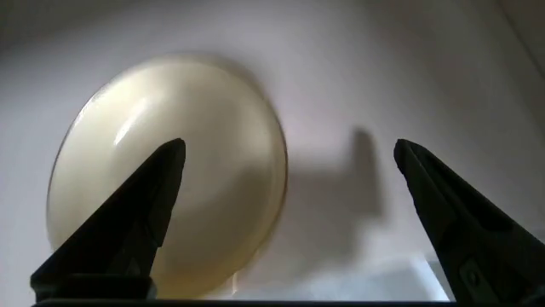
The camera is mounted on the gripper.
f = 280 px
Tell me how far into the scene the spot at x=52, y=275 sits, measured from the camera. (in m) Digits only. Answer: 0.062
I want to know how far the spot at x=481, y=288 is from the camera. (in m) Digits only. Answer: 0.074
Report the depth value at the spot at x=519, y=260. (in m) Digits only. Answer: 0.065
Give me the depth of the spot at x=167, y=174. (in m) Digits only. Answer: 0.100
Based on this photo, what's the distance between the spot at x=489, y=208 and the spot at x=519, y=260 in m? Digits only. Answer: 0.018
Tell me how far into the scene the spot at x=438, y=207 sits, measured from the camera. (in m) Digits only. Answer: 0.091
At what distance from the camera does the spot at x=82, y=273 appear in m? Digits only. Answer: 0.064
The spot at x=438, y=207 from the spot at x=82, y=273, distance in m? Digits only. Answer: 0.104
